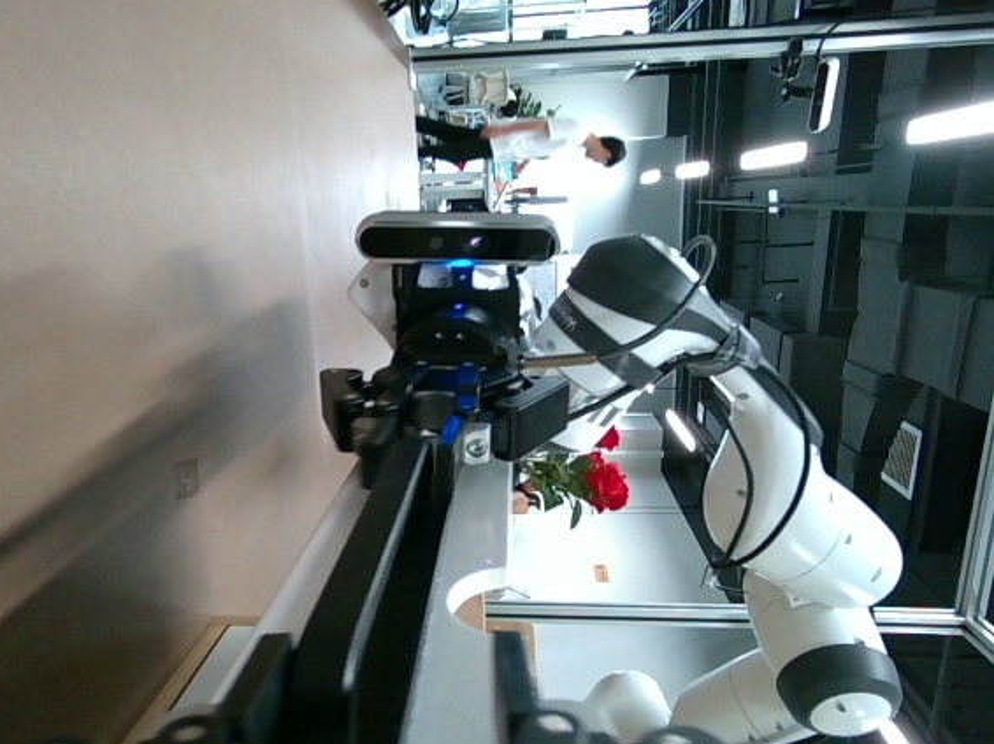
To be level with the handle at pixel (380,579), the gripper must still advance 1.2 cm.
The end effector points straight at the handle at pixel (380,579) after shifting 0.4 cm to the left and 1.8 cm up.
